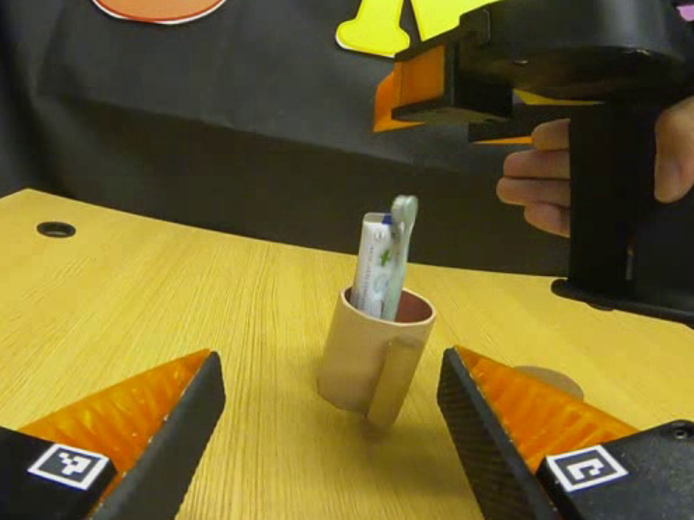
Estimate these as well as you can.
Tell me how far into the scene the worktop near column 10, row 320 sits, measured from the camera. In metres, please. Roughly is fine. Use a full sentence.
In this image, the depth of the worktop near column 10, row 320 is roughly 0.29 m.
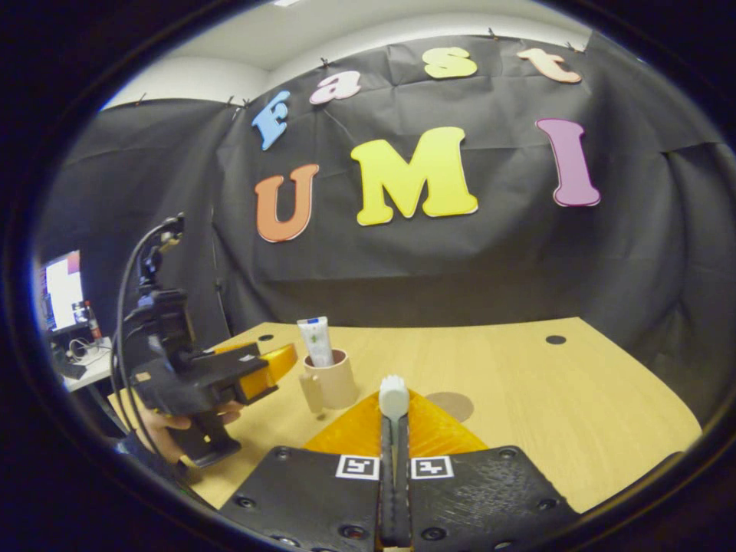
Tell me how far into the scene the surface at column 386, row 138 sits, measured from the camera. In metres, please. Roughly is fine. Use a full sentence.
In this image, the depth of the surface at column 386, row 138 is roughly 0.68 m.
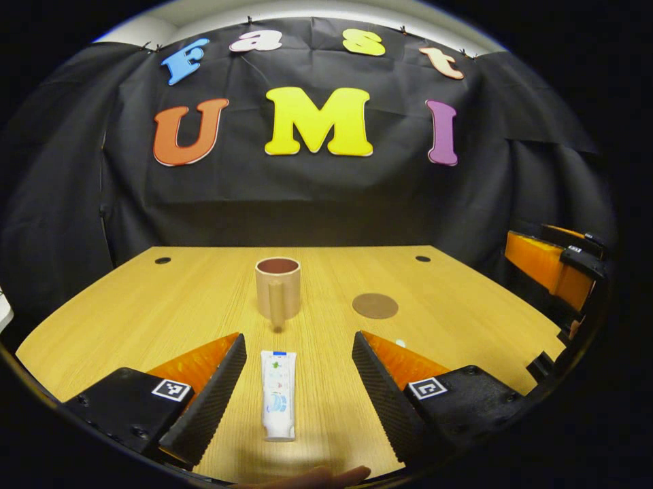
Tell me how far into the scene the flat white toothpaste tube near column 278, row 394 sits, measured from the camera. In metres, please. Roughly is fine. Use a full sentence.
In this image, the depth of the flat white toothpaste tube near column 278, row 394 is roughly 0.18 m.
